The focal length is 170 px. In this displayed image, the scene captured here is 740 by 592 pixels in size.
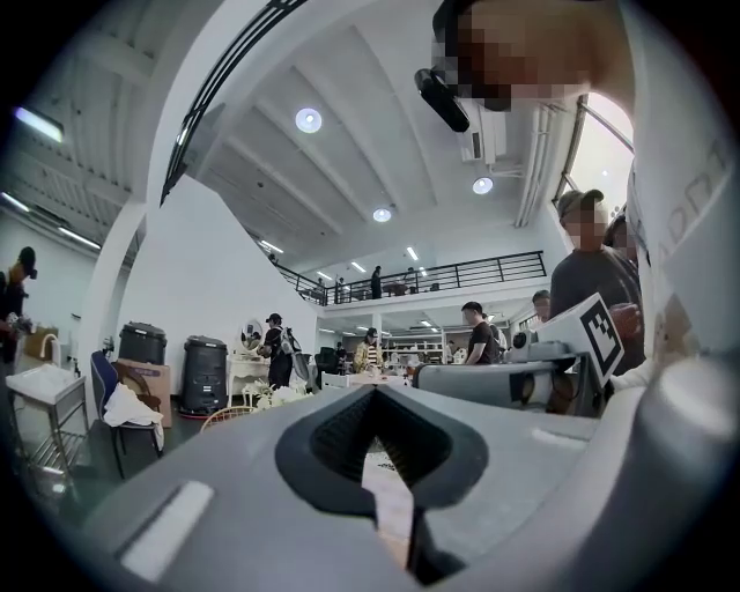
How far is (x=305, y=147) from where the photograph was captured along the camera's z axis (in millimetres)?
3808

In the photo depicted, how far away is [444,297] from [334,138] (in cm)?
534.6

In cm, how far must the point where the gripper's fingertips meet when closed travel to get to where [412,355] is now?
514.3

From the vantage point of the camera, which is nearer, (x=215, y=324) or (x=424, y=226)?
(x=215, y=324)

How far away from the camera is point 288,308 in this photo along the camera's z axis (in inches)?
150.74

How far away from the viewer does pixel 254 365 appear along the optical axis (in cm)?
256.6

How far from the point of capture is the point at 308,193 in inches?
214.77

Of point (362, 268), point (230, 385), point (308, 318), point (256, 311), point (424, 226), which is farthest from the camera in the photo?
point (362, 268)

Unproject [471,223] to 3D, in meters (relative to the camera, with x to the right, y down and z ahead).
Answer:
(3.359, -2.474, 5.175)

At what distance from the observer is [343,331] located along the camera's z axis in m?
9.01

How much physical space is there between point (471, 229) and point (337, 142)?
4.93m

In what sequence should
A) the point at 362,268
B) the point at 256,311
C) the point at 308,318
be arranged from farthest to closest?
the point at 362,268 → the point at 308,318 → the point at 256,311

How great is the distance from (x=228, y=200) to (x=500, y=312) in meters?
10.98

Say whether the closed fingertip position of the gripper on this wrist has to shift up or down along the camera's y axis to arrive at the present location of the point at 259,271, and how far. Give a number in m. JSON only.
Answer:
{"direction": "up", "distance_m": 0.589}

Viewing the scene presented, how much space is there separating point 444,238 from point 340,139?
4472 mm

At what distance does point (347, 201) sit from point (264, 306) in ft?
15.44

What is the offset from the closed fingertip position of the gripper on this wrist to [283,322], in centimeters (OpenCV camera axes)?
(-197.7, 51.4, 354.1)

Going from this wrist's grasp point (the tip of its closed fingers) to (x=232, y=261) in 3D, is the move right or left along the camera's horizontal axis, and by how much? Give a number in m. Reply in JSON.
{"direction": "left", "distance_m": 2.608}

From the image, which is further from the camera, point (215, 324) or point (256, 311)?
point (256, 311)

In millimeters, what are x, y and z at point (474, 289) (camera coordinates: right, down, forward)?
(2782, -194, 4314)

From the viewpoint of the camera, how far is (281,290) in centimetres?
371.4

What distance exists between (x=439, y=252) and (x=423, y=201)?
191.3 cm

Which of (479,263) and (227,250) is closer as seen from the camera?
(227,250)

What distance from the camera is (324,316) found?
6551 mm

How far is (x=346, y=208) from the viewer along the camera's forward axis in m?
6.18

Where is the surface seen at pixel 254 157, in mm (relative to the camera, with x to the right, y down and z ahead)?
(-3508, -4191, 3824)

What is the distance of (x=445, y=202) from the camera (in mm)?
5309
